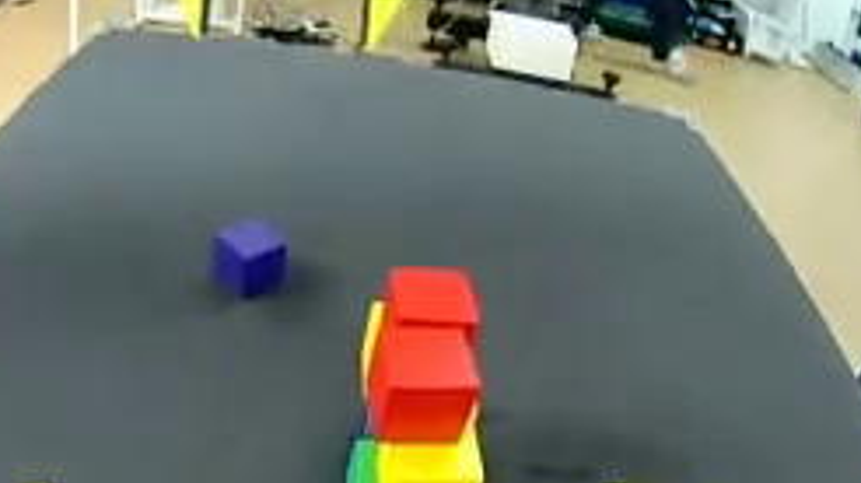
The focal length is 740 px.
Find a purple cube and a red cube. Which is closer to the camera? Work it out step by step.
Purple cube: at (250, 250), depth ≈ 42.6 cm
Red cube: at (421, 369), depth ≈ 23.7 cm
Depths: 23.7 < 42.6
Closer to the camera: red cube
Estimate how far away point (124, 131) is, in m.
0.58
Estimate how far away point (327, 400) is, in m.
0.38
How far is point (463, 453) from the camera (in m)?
0.25
